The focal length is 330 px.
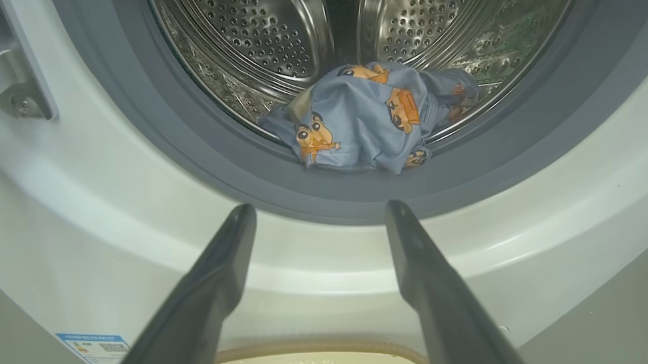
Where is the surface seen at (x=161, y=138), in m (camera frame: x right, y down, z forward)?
(-0.097, -0.026, 0.194)

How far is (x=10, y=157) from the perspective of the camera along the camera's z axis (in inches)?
7.15

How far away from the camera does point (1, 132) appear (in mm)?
172

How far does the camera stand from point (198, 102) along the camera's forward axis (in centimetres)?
22.7

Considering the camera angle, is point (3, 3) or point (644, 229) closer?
point (3, 3)

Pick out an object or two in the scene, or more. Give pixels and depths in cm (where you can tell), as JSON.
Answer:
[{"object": "gasket", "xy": [169, 120], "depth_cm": 18.9}, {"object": "drum", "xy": [235, 1]}, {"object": "clothes", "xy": [370, 117]}]

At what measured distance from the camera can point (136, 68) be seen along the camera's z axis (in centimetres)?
16.1

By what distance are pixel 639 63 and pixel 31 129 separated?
0.343m

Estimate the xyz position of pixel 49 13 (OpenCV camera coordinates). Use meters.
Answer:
(-0.122, -0.075, 0.135)

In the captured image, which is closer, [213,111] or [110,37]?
[110,37]

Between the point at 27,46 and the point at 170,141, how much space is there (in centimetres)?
8.0

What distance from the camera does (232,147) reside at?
0.751ft

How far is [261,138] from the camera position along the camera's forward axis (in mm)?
257

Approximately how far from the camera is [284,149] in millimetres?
260

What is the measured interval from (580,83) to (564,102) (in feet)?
0.047

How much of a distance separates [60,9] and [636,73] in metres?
0.298

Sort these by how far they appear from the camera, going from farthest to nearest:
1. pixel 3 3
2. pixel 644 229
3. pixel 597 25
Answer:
pixel 644 229 → pixel 597 25 → pixel 3 3

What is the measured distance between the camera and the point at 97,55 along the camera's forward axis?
0.493 ft
